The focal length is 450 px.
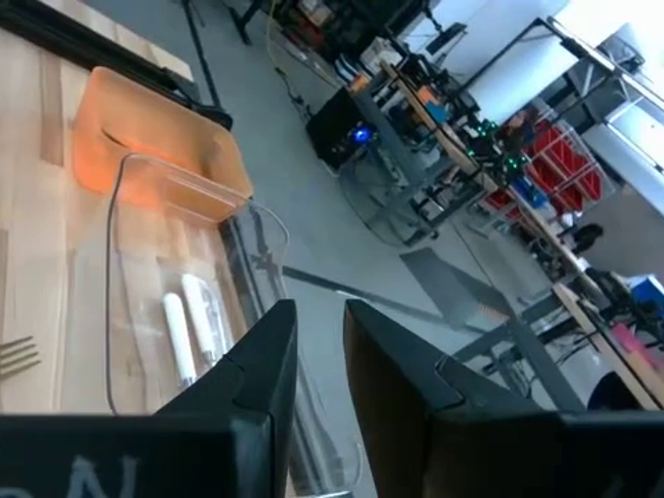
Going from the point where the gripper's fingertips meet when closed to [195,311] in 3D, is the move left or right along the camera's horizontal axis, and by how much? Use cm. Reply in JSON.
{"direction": "left", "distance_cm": 12.7}

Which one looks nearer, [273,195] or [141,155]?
[141,155]

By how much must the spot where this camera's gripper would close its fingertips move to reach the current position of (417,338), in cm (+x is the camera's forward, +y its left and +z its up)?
(-2.4, -1.6, 0.1)

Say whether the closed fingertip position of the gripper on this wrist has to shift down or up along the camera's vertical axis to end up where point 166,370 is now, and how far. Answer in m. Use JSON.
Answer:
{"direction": "down", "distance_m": 0.082}

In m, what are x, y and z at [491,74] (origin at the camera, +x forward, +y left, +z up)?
(4.418, -1.503, 1.664)

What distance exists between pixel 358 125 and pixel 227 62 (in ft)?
3.81

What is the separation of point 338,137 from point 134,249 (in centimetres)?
329.9

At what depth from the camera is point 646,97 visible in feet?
17.07

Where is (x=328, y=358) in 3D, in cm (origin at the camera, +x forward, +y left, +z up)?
(203.7, 2.1, -49.3)

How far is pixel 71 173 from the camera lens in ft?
1.35

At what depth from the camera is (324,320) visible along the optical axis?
2205 mm

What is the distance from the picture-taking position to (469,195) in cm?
358.9

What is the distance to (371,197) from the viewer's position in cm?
375.9

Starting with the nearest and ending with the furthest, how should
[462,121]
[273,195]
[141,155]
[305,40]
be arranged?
1. [141,155]
2. [273,195]
3. [462,121]
4. [305,40]

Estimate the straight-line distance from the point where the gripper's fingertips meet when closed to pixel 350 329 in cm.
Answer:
1.2

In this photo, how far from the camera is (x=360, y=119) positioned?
3509mm

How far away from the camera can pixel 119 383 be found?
0.32 meters

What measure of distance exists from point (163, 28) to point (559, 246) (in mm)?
4566

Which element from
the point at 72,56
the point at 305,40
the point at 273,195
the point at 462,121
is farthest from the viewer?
the point at 305,40

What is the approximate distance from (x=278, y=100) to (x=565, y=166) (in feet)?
13.05

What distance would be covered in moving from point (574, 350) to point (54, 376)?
10.621 ft

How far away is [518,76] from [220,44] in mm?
2783

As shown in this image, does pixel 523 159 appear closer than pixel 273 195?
No

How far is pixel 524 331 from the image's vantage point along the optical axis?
2.66 meters

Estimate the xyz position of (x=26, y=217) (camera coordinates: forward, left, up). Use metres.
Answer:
(0.346, 0.252, 0.026)

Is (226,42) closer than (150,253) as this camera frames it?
No

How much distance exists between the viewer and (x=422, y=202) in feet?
12.37
